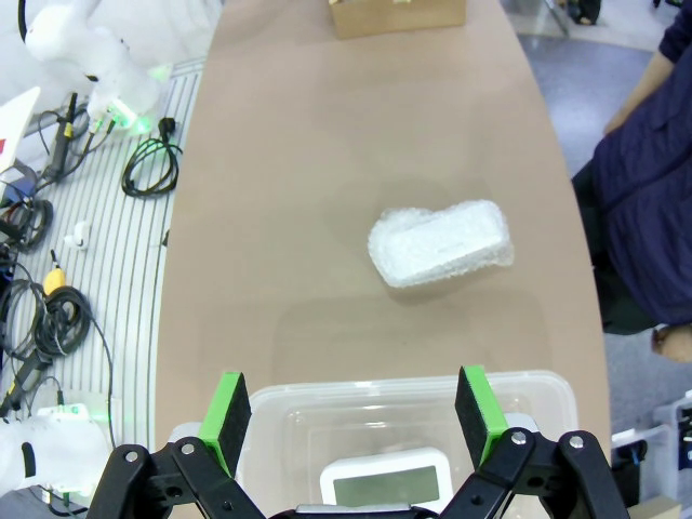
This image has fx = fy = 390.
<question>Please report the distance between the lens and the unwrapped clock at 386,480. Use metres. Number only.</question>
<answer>0.369</answer>
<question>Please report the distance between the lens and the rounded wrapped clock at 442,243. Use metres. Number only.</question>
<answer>0.409</answer>
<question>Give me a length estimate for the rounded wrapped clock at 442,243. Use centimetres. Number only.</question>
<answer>15.7</answer>
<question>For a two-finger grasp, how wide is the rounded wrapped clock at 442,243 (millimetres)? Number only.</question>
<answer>74</answer>
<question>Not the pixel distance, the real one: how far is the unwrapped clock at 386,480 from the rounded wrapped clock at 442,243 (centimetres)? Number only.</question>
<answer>25.7</answer>
